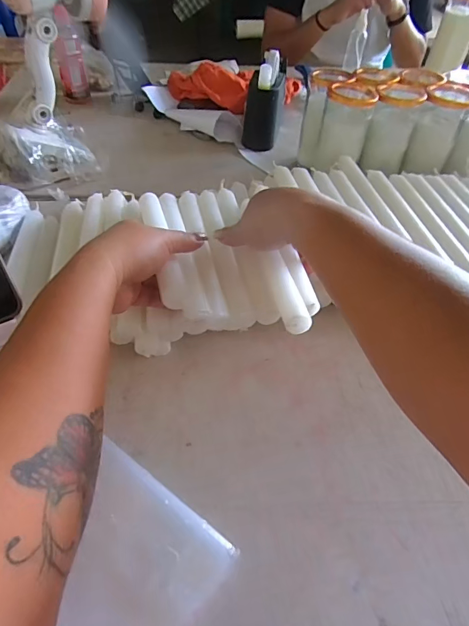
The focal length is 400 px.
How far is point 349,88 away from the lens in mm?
590

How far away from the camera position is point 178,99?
34.48 inches

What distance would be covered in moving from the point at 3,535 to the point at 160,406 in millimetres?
207

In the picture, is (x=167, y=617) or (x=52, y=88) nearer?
(x=167, y=617)

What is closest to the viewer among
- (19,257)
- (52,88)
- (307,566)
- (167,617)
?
(167,617)

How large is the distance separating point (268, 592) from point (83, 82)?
0.923 metres

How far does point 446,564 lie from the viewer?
0.299 metres

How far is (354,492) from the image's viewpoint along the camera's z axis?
0.330 m

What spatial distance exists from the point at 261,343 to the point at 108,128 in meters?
0.575

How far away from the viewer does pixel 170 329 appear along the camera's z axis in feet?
1.283

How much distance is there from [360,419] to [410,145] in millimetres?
464

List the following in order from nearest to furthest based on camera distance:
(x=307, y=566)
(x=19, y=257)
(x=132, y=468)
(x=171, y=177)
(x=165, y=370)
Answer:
(x=307, y=566) → (x=132, y=468) → (x=165, y=370) → (x=19, y=257) → (x=171, y=177)

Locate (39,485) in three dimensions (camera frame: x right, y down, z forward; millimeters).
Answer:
(-92, 82, 189)

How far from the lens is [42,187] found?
61.3 cm

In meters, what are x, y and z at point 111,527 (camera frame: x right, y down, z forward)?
(-0.090, 0.156, 0.290)

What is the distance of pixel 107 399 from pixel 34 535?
198 millimetres

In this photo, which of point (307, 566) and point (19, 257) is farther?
point (19, 257)

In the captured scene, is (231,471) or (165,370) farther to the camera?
(165,370)

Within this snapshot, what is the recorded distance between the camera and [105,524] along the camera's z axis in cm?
29.0

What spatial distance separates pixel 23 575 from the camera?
0.567 ft

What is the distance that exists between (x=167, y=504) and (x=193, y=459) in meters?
0.045

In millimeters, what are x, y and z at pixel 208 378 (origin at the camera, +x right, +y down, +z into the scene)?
(-26, 65, 398)

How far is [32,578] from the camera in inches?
6.94
